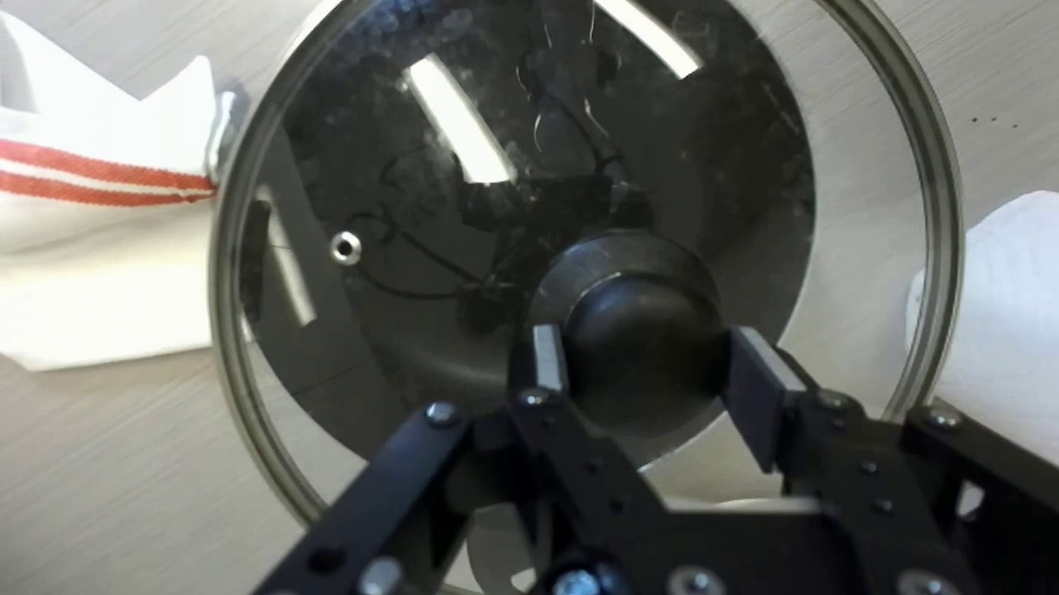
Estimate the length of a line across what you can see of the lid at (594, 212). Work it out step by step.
True span ≈ 23.4 cm
Edge pixels: (213, 280), (952, 150)
Apparent span = sqrt((952 - 213)^2 + (280 - 150)^2) = 750 px
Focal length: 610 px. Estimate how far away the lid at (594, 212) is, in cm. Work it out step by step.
Depth = focal length * true span / apparent span = 610 * 23.4 / 750 = 19.0 cm
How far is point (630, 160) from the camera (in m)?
0.19
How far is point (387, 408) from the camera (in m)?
0.21
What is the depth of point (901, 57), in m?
0.18
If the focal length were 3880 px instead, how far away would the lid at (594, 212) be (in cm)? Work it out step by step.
Depth = focal length * true span / apparent span = 3880 * 23.4 / 750 = 121.1 cm
